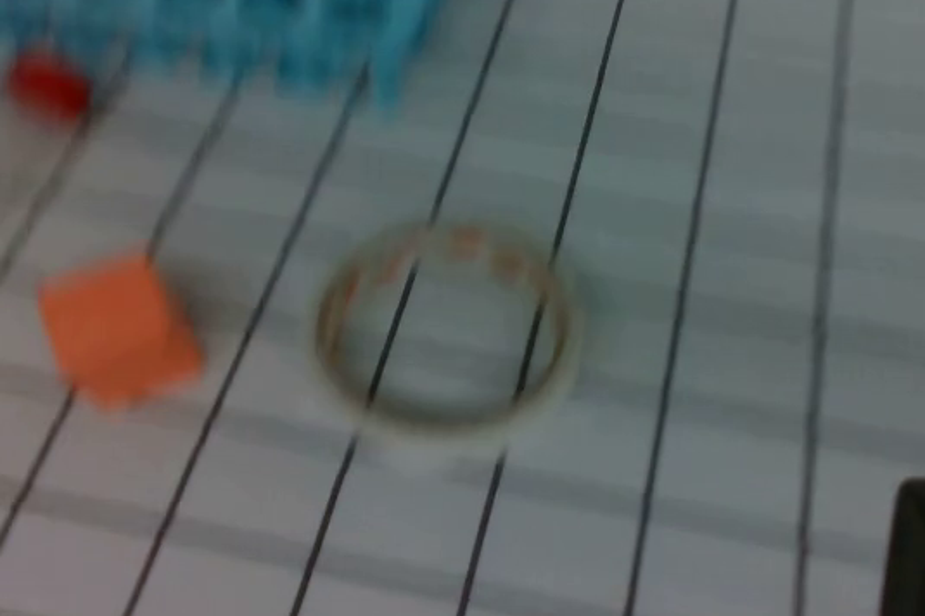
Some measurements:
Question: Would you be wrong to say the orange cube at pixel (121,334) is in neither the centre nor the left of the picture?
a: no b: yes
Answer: b

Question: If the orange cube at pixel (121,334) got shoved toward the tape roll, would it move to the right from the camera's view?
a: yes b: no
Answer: a

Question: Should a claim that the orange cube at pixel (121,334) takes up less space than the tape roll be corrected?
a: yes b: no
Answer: b

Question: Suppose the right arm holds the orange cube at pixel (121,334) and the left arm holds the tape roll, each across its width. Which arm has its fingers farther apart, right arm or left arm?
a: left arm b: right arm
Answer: a

